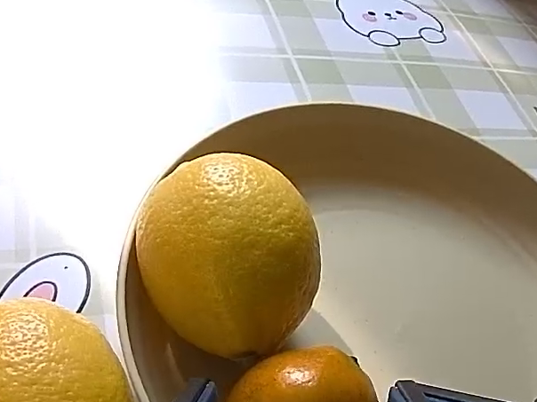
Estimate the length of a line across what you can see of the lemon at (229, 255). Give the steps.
Physical span ≈ 5.3 cm
Opposite edges: (142, 280), (316, 232)
Span in pixels = √((316 - 142)² + (280 - 232)²) = 180 px
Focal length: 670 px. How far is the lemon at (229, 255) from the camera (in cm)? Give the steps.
Distance from the camera = focal length · physical span / span in pixels = 670 · 5.3 / 180 = 19.7 cm
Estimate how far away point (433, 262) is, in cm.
26.6
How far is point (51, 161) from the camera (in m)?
0.254
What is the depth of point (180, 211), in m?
0.188
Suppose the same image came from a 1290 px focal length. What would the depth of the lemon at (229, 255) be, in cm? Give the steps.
Distance from the camera = focal length · physical span / span in pixels = 1290 · 5.3 / 180 = 38.0 cm
